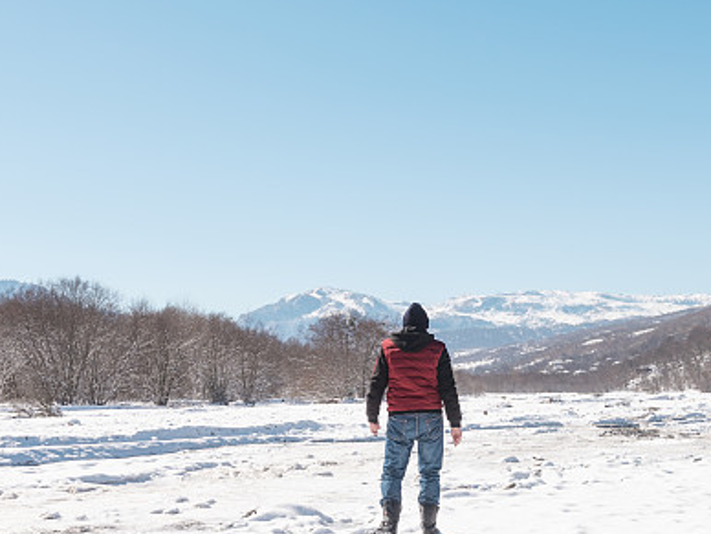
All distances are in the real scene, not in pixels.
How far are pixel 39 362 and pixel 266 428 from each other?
81.2ft

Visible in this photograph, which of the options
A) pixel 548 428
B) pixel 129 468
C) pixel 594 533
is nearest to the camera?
pixel 594 533

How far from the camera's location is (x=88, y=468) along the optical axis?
15.6 meters

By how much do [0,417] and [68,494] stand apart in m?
19.0

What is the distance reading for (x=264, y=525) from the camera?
813 centimetres

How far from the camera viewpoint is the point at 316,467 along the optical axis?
15.7m

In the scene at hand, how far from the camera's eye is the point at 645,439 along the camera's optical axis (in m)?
20.1

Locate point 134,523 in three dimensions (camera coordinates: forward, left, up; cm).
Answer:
(899, 279, -328)

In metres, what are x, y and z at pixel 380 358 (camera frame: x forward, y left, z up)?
(8.20, -0.30, -1.08)

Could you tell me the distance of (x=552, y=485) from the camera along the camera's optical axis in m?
11.1

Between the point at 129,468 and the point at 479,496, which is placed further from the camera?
the point at 129,468

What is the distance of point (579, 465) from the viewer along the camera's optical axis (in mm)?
13511

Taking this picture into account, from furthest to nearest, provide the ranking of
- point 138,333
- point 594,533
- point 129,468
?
point 138,333, point 129,468, point 594,533

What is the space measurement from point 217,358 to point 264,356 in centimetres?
1079

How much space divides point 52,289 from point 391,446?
46.5 meters

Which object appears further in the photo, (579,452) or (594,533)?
(579,452)

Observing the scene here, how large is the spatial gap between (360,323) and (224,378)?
45.4 ft

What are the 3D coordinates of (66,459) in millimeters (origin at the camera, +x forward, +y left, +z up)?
(18025, 7178, -4864)

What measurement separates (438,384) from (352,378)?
51.8 m

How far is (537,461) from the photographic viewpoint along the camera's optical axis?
14.7 m

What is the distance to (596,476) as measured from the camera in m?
11.7

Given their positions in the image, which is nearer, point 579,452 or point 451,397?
point 451,397

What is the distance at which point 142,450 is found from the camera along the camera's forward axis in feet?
65.4
